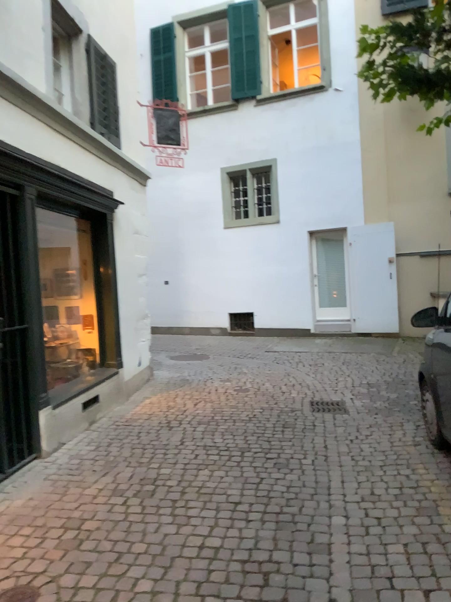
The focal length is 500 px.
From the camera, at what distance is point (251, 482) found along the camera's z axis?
3395 mm

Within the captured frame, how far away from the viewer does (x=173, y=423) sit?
188 inches

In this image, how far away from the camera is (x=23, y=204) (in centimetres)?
404

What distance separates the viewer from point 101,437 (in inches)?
173

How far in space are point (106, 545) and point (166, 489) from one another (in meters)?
0.72

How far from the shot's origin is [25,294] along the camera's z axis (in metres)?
4.06

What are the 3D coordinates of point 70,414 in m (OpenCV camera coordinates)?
(-1.39, 1.08, 4.50)

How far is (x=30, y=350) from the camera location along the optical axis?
162 inches

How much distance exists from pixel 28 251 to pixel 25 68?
1.54m

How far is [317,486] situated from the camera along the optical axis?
10.8 feet

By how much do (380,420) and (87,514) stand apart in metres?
2.79

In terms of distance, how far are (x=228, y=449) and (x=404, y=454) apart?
1.36 meters

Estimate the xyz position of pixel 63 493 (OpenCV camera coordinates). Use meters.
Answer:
(-1.06, 1.31, 3.27)

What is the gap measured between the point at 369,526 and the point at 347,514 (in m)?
0.17

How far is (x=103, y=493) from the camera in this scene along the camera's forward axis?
326 cm

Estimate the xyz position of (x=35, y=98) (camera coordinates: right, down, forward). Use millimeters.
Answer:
(-1619, -1671, 4258)

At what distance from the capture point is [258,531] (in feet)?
8.95
